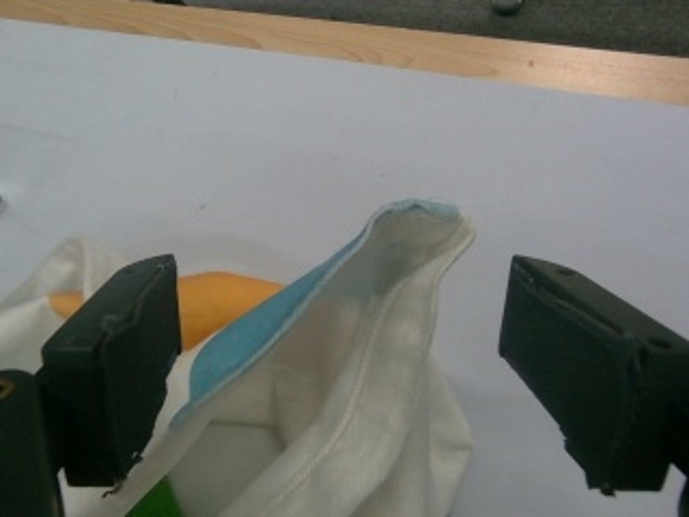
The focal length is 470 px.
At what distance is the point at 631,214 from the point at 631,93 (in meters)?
0.085

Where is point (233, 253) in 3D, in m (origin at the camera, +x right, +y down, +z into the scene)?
(-0.060, -0.003, 0.248)

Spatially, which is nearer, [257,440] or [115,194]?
[257,440]

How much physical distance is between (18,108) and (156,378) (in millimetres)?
350

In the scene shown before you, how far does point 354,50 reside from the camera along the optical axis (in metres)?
0.321

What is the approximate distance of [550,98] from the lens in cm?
27.0

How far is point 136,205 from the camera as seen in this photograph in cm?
27.1

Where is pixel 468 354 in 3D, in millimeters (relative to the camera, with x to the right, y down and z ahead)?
(53, 42, 210)

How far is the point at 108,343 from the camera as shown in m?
0.064

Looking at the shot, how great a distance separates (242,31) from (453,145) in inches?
7.75

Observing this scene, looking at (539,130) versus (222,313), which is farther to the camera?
(539,130)

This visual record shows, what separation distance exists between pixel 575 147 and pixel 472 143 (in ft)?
0.167

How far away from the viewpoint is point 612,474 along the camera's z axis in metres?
0.073

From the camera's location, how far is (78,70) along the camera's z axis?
1.112 ft

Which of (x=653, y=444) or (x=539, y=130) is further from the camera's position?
(x=539, y=130)

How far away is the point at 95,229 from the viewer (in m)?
0.267

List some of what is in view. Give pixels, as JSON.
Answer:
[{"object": "bag", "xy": [362, 356]}]

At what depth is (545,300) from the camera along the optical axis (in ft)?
0.278
